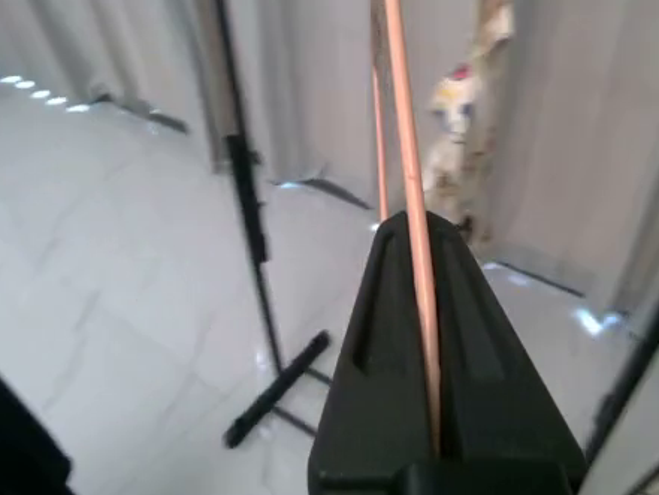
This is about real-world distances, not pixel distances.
distance from the point at x=139, y=335 to the point at x=100, y=166	1.00 metres
range to the point at x=232, y=248	1.69 metres
farther from lens, the point at x=51, y=198 or the point at x=504, y=139	The point at x=51, y=198
